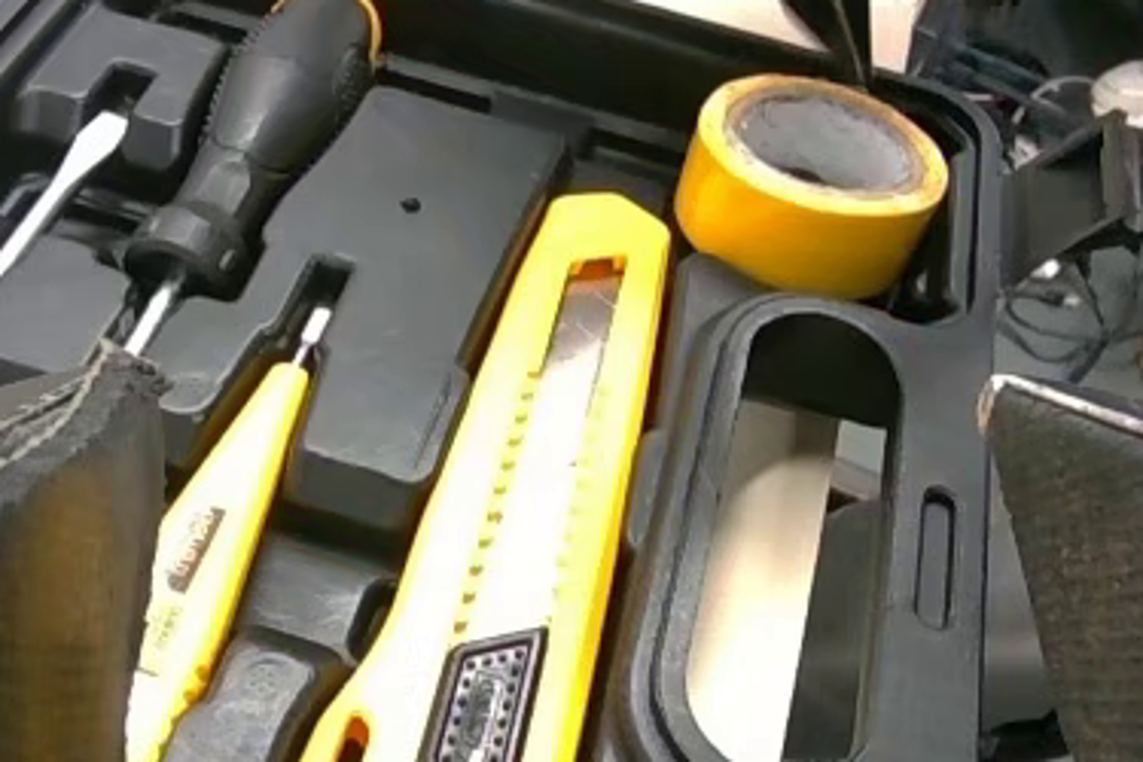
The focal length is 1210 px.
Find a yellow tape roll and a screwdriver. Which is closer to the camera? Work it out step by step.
Yellow tape roll: pixel (812, 187), depth ≈ 20.8 cm
Screwdriver: pixel (208, 537), depth ≈ 17.3 cm
Compare the depths: 17.3 < 20.8
Closer to the camera: screwdriver
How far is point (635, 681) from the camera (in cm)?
16.0
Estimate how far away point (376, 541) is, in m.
0.18
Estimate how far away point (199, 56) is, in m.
0.23
